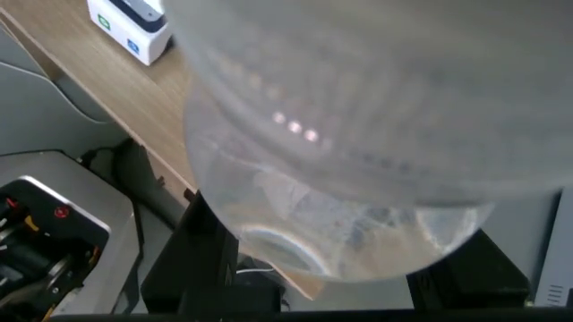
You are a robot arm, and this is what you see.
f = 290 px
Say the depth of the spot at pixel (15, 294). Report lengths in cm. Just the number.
69.4

